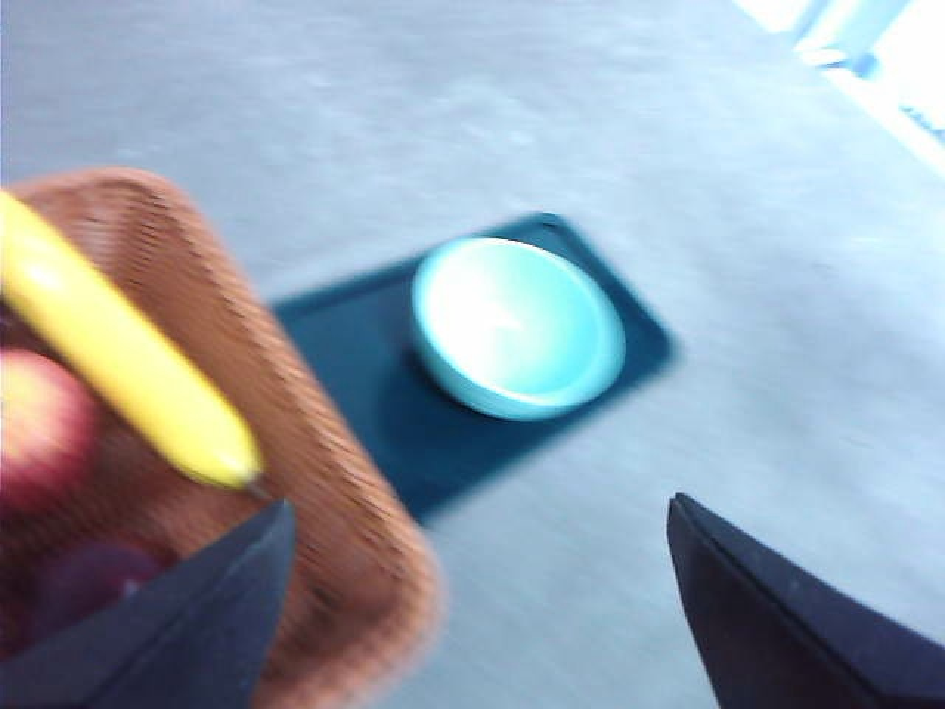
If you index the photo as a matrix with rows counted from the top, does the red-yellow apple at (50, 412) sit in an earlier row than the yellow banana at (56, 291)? No.
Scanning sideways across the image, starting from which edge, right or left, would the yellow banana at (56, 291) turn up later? Right.
